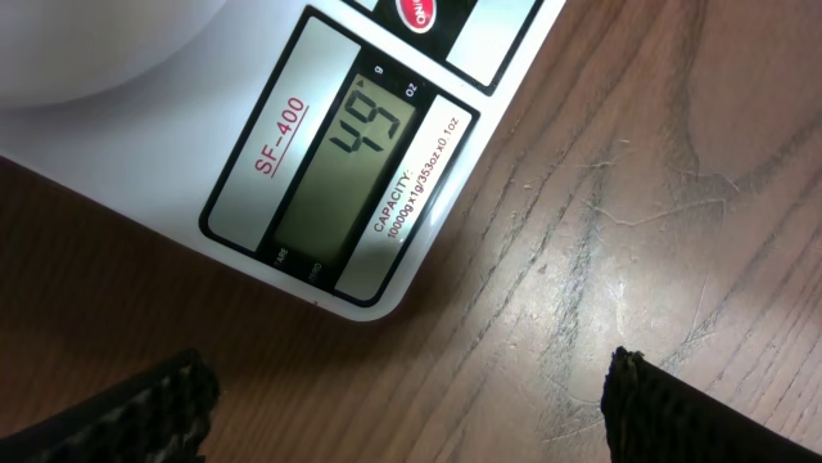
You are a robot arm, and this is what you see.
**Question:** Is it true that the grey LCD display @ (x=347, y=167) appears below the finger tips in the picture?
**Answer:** no

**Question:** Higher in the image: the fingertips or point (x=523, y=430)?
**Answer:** the fingertips

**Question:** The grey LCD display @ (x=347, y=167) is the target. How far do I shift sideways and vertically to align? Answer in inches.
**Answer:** 0.7 inches to the left; 1.4 inches up

